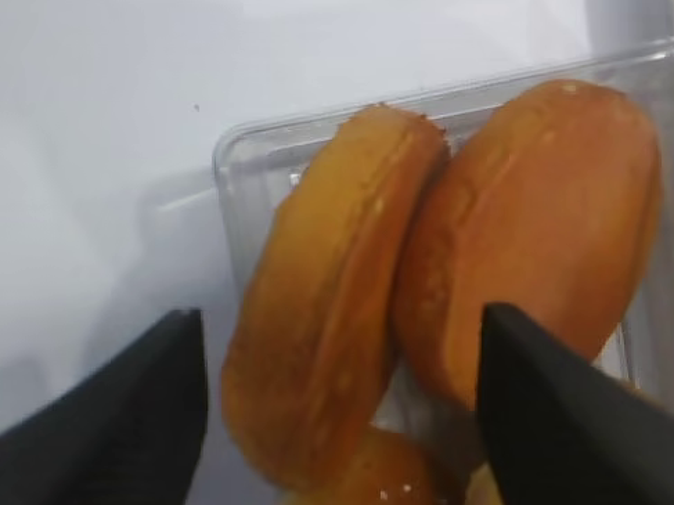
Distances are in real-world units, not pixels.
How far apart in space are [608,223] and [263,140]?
0.357 ft

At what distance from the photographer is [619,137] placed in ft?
0.56

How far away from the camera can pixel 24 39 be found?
218 millimetres

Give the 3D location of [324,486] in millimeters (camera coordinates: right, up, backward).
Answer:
(-3, -60, -179)

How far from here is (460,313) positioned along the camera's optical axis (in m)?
0.16

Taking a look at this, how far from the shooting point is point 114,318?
9.13 inches

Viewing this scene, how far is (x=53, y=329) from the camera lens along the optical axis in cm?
23.2

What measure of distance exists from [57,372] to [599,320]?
17.7 cm

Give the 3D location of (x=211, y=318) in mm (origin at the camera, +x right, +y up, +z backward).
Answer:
(-43, -23, -232)

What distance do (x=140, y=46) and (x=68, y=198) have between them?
0.183 feet

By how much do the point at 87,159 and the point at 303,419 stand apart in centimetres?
13.0

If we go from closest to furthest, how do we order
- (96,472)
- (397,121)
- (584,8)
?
(96,472)
(397,121)
(584,8)

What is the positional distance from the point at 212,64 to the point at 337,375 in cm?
12.1

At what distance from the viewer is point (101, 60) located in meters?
0.22

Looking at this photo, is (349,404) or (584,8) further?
(584,8)

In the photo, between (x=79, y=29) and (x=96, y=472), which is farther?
(x=79, y=29)

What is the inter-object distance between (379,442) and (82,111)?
0.463 ft

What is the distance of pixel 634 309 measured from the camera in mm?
228

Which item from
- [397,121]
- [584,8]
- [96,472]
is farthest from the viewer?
[584,8]

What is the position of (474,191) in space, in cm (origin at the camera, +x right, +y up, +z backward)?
(3.1, 1.4, -15.2)

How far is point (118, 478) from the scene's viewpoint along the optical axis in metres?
0.08

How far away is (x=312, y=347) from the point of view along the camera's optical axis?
13.3 centimetres

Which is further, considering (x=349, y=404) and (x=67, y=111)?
(x=67, y=111)
